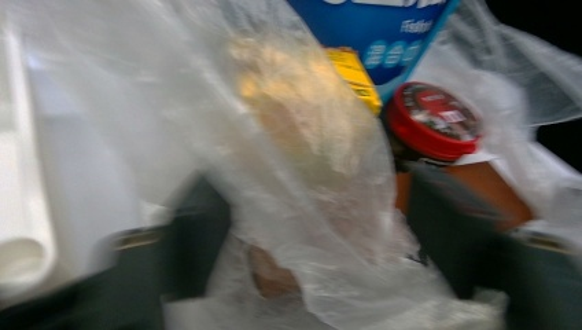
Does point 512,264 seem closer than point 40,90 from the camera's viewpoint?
Yes

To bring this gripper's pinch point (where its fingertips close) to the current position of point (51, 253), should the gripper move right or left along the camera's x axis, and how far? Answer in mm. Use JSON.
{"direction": "left", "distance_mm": 77}

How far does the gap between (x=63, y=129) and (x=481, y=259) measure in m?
0.25

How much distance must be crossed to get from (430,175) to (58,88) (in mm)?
268

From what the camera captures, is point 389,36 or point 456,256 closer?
point 456,256

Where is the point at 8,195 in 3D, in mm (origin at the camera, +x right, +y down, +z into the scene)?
(-159, 17, 166)

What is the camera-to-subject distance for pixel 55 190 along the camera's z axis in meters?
0.17

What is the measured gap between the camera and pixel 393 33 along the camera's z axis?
0.17 meters

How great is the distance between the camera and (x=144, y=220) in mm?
177

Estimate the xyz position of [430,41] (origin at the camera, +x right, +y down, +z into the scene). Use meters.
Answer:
(0.095, -0.085, 0.204)

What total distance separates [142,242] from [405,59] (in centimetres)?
18.4

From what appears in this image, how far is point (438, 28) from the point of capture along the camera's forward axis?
0.20 meters

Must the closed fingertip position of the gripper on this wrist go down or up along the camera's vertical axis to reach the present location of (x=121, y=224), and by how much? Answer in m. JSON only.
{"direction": "down", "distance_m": 0.027}

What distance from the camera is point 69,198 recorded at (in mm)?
174

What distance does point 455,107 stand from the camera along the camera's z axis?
20.8 cm

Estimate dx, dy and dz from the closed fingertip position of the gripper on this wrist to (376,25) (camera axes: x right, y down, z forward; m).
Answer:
(0.037, -0.083, 0.048)

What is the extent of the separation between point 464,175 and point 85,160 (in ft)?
0.82

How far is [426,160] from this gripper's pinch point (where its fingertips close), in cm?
11.8

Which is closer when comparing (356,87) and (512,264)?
(512,264)

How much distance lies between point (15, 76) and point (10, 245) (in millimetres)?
79

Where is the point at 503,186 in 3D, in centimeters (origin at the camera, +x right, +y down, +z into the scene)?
(14.1, 1.4, 19.7)

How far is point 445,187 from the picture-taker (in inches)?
3.25

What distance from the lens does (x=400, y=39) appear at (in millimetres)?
175

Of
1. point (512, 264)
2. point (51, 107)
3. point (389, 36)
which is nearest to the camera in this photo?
point (512, 264)

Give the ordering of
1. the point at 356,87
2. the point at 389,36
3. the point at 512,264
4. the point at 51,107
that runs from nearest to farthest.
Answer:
the point at 512,264 < the point at 356,87 < the point at 389,36 < the point at 51,107

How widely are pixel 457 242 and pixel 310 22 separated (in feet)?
0.36

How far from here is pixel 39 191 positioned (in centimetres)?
9.3
